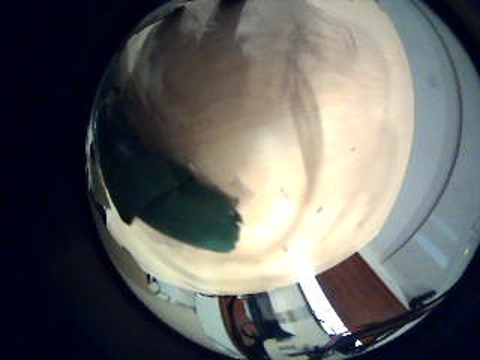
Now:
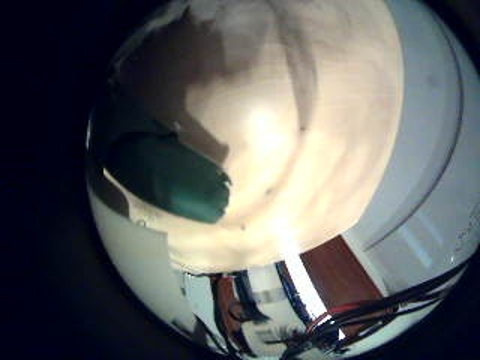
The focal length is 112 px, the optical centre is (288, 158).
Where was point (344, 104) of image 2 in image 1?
[378, 132]
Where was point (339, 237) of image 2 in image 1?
[356, 255]
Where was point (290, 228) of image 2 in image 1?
[325, 249]
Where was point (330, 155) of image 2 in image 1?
[367, 177]
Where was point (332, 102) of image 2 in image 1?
[371, 132]
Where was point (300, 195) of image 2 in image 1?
[341, 217]
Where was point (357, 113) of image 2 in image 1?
[386, 137]
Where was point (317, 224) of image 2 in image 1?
[348, 242]
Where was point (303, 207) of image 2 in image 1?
[341, 227]
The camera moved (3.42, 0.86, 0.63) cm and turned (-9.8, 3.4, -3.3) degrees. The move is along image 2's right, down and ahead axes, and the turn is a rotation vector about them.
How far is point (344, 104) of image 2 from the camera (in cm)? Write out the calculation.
Match in image 1: (378, 132)
Lens distortion: too large to triangulate
Depth ≈ 7.5 cm
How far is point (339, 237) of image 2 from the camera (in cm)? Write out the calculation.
Match in image 1: (356, 255)
Lens distortion: too large to triangulate
Depth ≈ 112.2 cm
